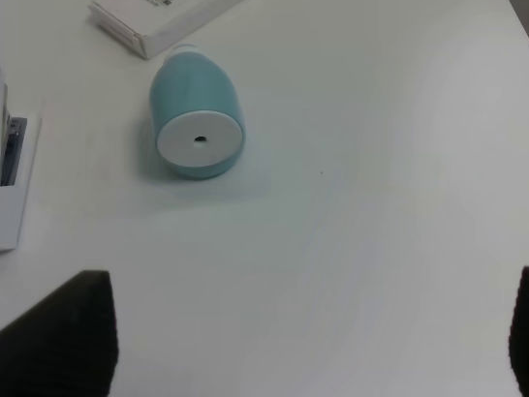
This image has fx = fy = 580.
Q: left shift needed to align gripper with the pencil sharpener at pixel (195, 117)? Yes or no?
A: Yes.
Q: I need the approach-axis distance from the fingertips to the pencil sharpener at pixel (195, 117).
A: It's 26.9 cm.
